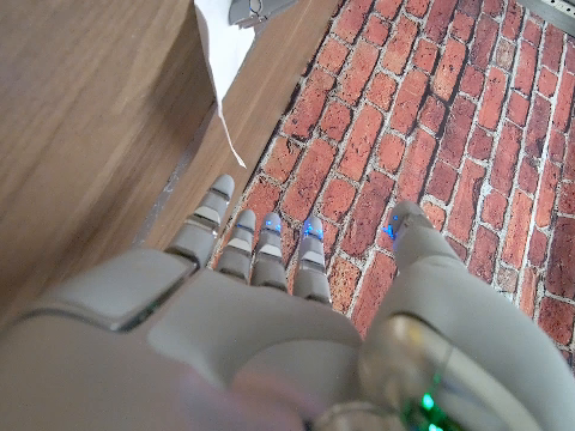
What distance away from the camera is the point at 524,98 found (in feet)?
2.211

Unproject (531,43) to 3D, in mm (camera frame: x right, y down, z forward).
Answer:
(679, -441, 723)

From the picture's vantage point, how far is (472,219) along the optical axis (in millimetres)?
567

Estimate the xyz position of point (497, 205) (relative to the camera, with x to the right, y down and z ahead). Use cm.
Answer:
(48.0, -2.1, 58.5)

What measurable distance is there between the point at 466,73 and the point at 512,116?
15.3 cm

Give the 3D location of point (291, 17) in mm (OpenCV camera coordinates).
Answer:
(7, -262, 391)

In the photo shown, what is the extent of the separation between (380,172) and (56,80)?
1.765ft

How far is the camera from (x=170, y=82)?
0.197 m

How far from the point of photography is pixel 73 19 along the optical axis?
120 mm

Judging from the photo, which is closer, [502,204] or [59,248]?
[59,248]

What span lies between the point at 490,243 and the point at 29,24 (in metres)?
0.715

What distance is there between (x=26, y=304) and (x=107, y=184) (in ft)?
0.245

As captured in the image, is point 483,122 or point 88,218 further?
point 483,122

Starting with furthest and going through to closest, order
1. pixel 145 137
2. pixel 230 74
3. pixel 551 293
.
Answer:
pixel 551 293, pixel 230 74, pixel 145 137

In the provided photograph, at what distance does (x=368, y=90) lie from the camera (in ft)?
2.032

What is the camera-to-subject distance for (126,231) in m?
0.218

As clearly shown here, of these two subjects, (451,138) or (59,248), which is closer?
(59,248)

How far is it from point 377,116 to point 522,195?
1.261ft

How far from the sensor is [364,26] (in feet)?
2.189

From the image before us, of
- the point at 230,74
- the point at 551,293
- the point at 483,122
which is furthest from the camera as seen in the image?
the point at 483,122

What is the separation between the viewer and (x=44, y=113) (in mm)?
124

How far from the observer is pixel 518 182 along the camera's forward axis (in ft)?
1.996

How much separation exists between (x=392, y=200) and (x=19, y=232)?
0.548 meters
